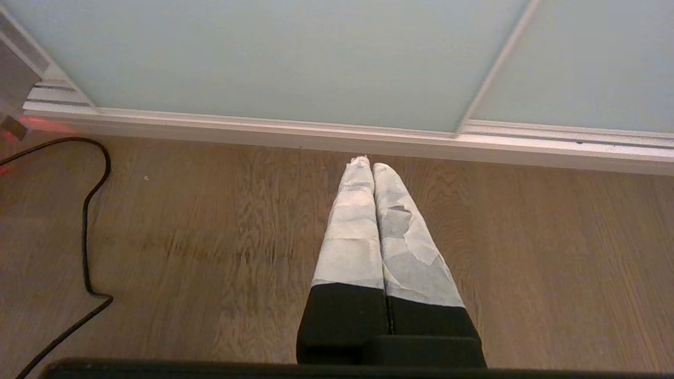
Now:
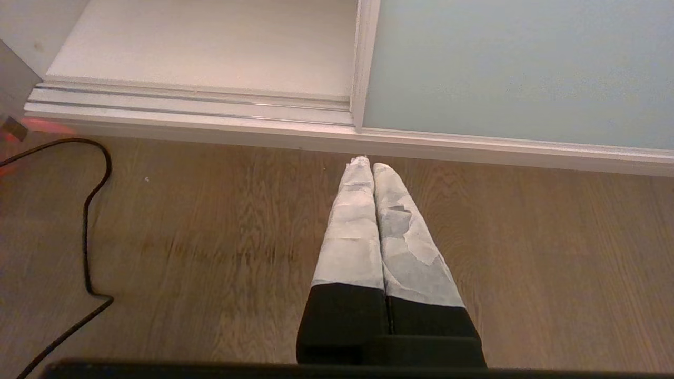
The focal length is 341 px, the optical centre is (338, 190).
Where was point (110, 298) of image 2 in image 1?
[110, 297]
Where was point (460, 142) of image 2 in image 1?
[460, 141]
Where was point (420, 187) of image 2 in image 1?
[420, 186]
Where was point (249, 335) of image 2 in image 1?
[249, 334]
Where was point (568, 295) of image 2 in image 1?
[568, 294]
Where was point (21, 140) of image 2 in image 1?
[20, 139]
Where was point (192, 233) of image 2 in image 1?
[192, 233]
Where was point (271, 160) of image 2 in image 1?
[271, 159]
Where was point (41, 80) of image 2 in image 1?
[40, 79]
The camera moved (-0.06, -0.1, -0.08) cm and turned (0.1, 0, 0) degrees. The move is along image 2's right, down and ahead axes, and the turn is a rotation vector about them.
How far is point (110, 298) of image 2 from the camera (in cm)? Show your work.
In image 1: (110, 297)
Lens distortion: small
With the camera's turn undone = (110, 297) rotated by (-0.1, 0, 0) degrees = (110, 298)
Parallax in x = 110 - 110 = 0 px, too small to triangulate
Depth ~ 67.4 cm
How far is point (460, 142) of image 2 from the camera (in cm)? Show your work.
In image 1: (460, 141)
Lens distortion: small
With the camera's turn undone = (460, 141) rotated by (-0.1, 0, 0) degrees = (460, 142)
Parallax in x = 460 - 460 = 0 px, too small to triangulate
Depth ~ 78.4 cm
